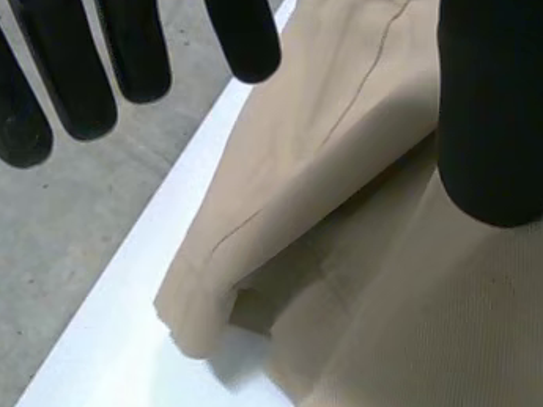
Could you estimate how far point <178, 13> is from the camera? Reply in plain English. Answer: Looks like 58.4 centimeters.
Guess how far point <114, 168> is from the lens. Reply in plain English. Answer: 56.4 centimeters, roughly.
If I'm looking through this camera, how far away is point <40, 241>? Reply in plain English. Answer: Its depth is about 53.7 centimeters.
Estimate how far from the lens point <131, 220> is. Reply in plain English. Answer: Maybe 57.2 centimeters.
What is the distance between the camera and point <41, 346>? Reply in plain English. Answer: That's 54.2 centimeters.
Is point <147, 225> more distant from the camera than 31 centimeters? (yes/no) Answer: Yes.
